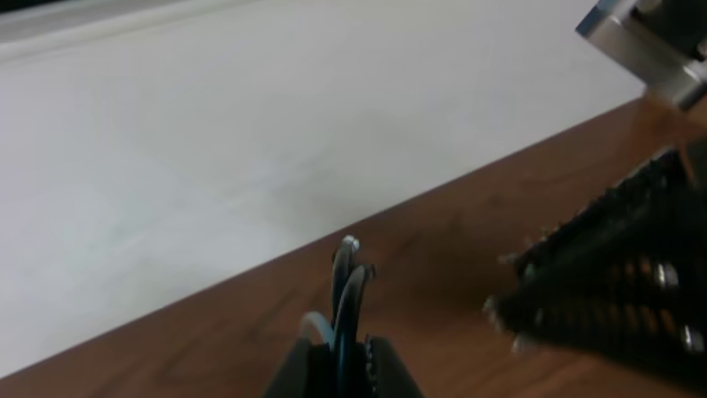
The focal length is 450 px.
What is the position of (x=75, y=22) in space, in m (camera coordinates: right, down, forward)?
(-0.245, -0.155, 0.387)

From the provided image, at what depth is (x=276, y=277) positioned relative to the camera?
0.633m

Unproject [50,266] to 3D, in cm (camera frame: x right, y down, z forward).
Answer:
(-33.8, 7.5, 48.8)

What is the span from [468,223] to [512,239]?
6.8cm

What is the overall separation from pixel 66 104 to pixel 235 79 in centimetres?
16.1

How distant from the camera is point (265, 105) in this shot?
1.684ft

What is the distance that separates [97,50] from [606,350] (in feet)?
1.455

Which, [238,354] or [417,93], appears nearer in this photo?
[238,354]

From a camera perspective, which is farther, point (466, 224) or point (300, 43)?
point (466, 224)

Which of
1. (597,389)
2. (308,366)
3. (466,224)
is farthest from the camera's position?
(466,224)

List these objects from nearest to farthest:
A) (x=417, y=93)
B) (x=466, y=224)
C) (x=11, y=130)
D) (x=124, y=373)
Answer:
(x=11, y=130) < (x=124, y=373) < (x=417, y=93) < (x=466, y=224)

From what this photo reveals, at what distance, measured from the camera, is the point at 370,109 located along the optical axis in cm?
59.5

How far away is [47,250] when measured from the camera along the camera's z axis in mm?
477

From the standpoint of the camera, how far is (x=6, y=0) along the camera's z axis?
38.6 centimetres

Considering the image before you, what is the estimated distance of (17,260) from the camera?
0.465 m

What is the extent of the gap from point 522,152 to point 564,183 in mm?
99

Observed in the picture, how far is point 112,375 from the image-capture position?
0.531m

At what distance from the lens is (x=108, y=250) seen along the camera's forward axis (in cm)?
51.3

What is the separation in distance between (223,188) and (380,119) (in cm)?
22.8

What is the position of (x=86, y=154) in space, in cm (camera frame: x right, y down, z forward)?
(-26.8, -4.5, 44.2)

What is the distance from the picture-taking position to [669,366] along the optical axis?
0.496 feet

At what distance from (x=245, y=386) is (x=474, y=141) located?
0.504m

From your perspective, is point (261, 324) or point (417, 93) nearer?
point (261, 324)
